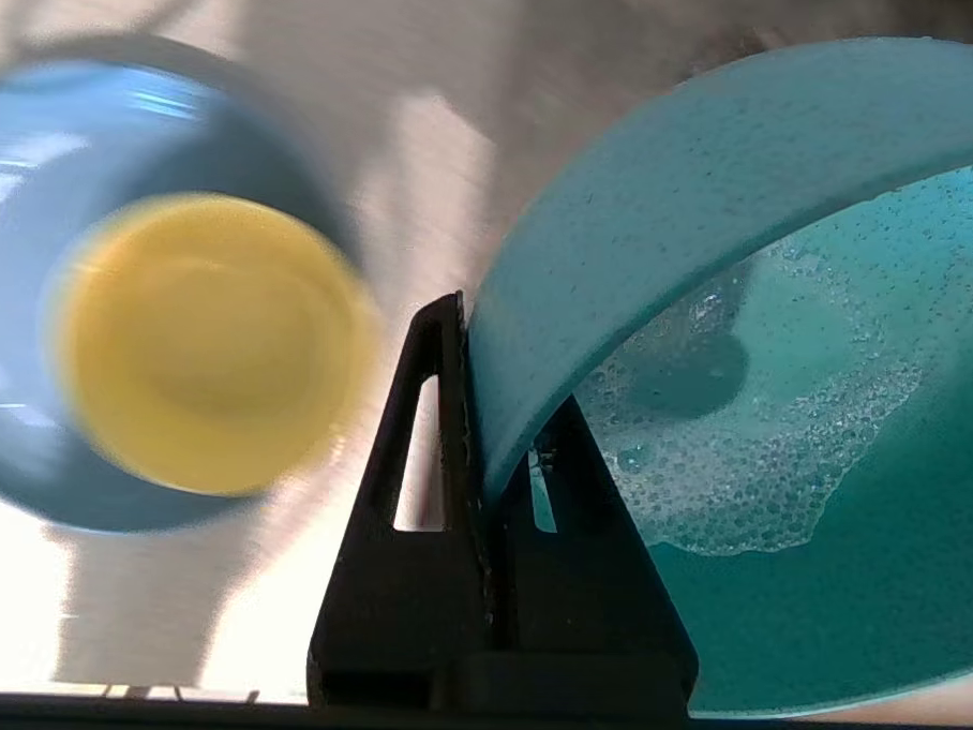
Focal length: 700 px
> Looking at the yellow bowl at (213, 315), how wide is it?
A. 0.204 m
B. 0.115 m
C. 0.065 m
B.
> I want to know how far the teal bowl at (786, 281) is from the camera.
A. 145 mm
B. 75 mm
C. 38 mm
A.
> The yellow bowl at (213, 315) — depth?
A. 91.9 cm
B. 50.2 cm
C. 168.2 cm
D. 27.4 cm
D.
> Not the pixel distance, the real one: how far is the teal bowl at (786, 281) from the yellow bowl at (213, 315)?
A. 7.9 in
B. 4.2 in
A.
